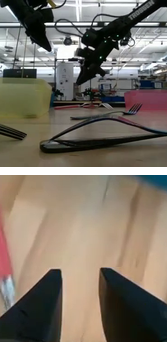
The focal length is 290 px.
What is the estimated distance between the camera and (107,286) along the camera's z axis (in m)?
0.098

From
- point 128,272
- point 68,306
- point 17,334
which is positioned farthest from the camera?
point 128,272

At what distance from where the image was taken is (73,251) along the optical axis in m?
0.212

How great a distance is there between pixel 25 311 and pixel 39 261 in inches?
5.16

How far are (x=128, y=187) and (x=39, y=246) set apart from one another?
9.2 cm

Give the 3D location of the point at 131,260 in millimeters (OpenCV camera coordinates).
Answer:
(36, 1, 232)

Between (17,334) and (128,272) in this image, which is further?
(128,272)

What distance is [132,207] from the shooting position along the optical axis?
23.8 cm

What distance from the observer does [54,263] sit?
205mm

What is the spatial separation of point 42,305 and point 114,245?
158mm

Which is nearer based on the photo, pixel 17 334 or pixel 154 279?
pixel 17 334

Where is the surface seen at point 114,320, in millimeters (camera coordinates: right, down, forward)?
(9, 19, 93)

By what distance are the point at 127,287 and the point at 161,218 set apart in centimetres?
17.4

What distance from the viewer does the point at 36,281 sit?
0.650ft

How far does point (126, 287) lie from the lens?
8.9 centimetres

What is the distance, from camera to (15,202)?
7.76 inches

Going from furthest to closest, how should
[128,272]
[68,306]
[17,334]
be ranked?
1. [128,272]
2. [68,306]
3. [17,334]

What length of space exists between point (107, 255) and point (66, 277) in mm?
37

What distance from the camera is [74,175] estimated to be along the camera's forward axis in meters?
0.219

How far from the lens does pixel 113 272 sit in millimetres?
102

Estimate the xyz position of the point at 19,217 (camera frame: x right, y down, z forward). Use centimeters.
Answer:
(-4.4, -2.8, 19.7)
